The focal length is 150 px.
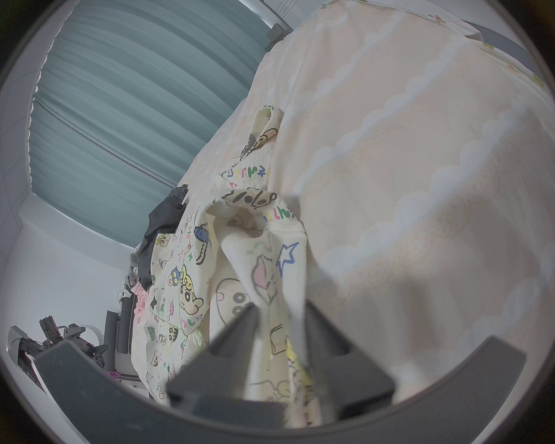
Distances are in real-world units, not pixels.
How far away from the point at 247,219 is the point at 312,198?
2.42 inches

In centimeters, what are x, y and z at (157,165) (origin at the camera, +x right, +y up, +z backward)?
(-123.2, 57.5, -126.3)

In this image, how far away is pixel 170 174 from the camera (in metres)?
1.380

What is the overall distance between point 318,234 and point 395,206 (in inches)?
2.01

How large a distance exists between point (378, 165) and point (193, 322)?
0.676 ft

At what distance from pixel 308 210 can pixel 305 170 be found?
0.132 ft

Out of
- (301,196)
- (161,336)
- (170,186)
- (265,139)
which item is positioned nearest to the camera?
(301,196)

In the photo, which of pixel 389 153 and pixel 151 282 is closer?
pixel 389 153

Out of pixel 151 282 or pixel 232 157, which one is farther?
pixel 151 282

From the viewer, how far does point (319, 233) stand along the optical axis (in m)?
0.103

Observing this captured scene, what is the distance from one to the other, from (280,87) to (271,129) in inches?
4.31

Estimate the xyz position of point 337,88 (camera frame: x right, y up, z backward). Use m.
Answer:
(0.064, 0.140, -0.123)

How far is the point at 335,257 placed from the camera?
0.088 metres

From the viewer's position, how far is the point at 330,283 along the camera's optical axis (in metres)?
0.084

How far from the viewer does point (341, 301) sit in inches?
3.02

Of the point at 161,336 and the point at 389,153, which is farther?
the point at 161,336

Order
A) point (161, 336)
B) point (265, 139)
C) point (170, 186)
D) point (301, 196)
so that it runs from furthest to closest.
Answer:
point (170, 186) > point (161, 336) > point (265, 139) > point (301, 196)

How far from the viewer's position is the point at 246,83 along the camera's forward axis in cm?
97.9

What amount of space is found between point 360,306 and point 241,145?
0.337 m

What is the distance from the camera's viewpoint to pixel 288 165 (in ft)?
0.490

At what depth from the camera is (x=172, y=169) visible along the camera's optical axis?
53.31 inches

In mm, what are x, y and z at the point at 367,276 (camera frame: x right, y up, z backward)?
(48, -29, -72)

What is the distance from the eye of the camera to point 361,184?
9.1 cm
